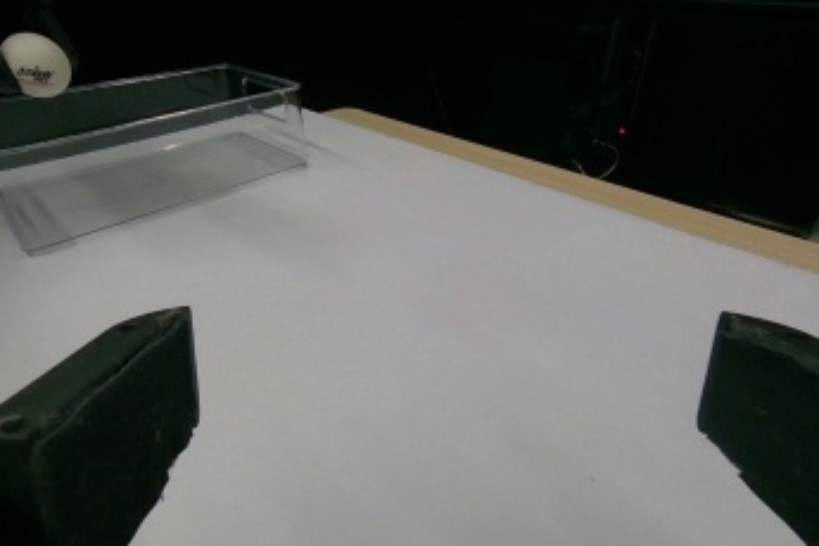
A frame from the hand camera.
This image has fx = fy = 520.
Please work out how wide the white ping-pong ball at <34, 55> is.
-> 32 mm
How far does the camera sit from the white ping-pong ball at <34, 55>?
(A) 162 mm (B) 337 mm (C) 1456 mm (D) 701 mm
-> B
